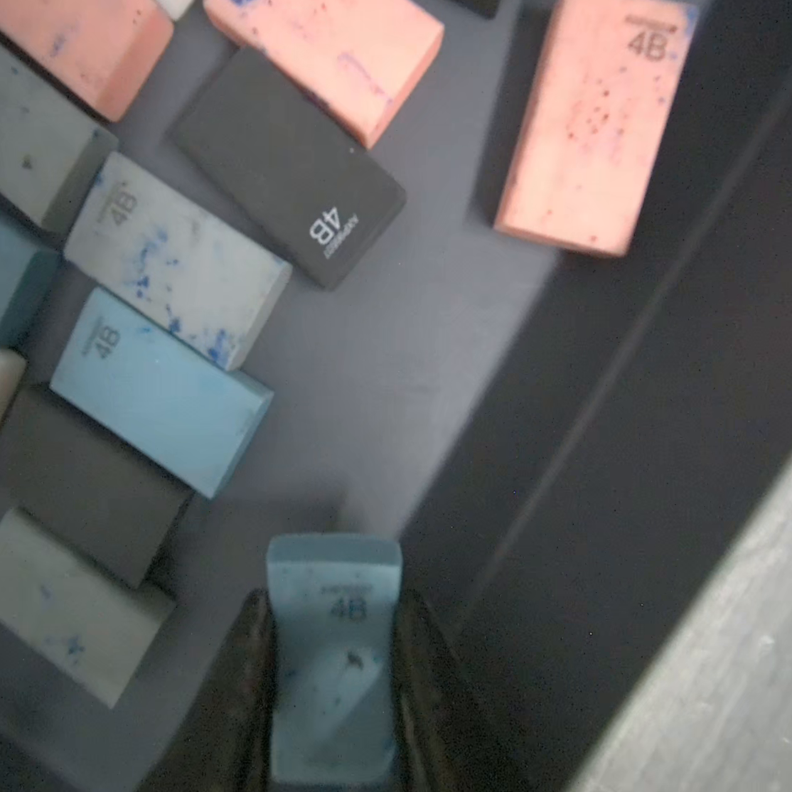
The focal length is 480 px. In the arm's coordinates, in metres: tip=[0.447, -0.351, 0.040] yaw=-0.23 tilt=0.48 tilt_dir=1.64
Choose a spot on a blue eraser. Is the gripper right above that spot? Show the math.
Blue eraser: at (326, 679)
Where the gripper would land: (326, 621)
Gap right in the picture ≈ 0.002 m
Gap up in the picture ≈ -0.005 m
Picture right, in the arm's axes = (cos(yaw), sin(yaw)) = (cos(-0.23), sin(-0.23)) = (0.974, -0.228)
Picture up, in the arm's axes = (-sin(yaw), cos(yaw)) = (0.228, 0.974)
Move = gap right × picture right + gap up × picture up = 0.002 × (0.974, -0.228) + (-0.005) × (0.228, 0.974) = (0.001, -0.005) m
Target = tip + move = (0.447, -0.351) + (0.001, -0.005) = (0.448, -0.356) m
Length of the move = √(0.001² + (-0.005)²) = 0.005 m
Lined up (within 0.02 m)? 0.005 < 0.02, so yes
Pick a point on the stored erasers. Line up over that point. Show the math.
Stored erasers: at (104, 251)
Where the gripper would land: (326, 621)
Gap right in the picture ≈ -0.047 m
Gap up in the picture ≈ 0.071 m
Picture right, in the arm's axes = (cos(yaw), sin(yaw)) = (cos(-0.23), sin(-0.23)) = (0.974, -0.228)
Picture up, in the arm's axes = (-sin(yaw), cos(yaw)) = (0.228, 0.974)
Move = gap right × picture right + gap up × picture up = -0.047 × (0.974, -0.228) + 0.071 × (0.228, 0.974) = (-0.030, 0.080) m
Target = tip + move = (0.447, -0.351) + (-0.030, 0.080) = (0.417, -0.271) m
Length of the move = √((-0.030)² + 0.080²) = 0.085 m
Lined up to begin with (within 0.02 m)? 0.085 ≥ 0.02, so no
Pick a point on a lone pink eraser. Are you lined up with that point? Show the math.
Lone pink eraser: at (585, 119)
Where the gripper would land: (326, 621)
Gap right in the picture ≈ 0.050 m
Gap up in the picture ≈ 0.092 m
Picture right, in the arm's axes = (cos(yaw), sin(yaw)) = (cos(-0.23), sin(-0.23)) = (0.974, -0.228)
Picture up, in the arm's axes = (-sin(yaw), cos(yaw)) = (0.228, 0.974)
Move = gap right × picture right + gap up × picture up = 0.050 × (0.974, -0.228) + 0.092 × (0.228, 0.974) = (0.070, 0.078) m
Target = tip + move = (0.447, -0.351) + (0.070, 0.078) = (0.517, -0.273) m
Length of the move = √(0.070² + 0.078²) = 0.105 m
Lined up (within 0.02 m)? 0.105 ≥ 0.02, so no
